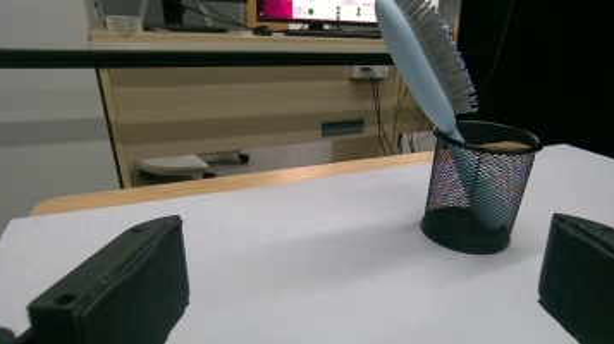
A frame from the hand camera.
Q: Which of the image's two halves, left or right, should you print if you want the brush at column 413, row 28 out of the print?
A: left
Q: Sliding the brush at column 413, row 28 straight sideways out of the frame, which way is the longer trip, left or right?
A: left
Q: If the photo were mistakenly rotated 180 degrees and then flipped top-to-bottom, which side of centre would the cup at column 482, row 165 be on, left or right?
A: left
